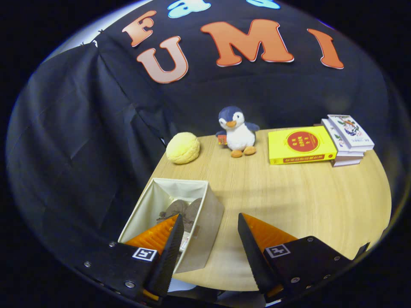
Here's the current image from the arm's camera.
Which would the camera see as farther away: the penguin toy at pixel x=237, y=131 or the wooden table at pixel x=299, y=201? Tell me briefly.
The penguin toy, I'd say.

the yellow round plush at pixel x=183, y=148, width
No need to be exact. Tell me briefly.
149mm

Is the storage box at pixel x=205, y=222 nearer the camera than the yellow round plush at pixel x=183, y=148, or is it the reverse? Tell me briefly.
The storage box is nearer.

